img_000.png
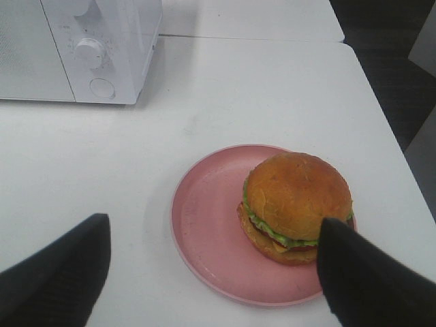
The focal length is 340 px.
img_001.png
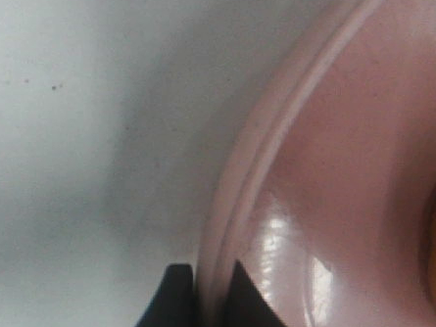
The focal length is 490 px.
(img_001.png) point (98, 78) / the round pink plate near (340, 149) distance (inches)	2.6
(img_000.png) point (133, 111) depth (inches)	21.2
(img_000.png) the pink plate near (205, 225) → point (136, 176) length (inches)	4.8
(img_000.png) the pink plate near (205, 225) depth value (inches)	15.4
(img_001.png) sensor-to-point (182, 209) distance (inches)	5.3
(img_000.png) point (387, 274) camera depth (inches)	3.3
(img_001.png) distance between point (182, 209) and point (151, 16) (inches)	2.0
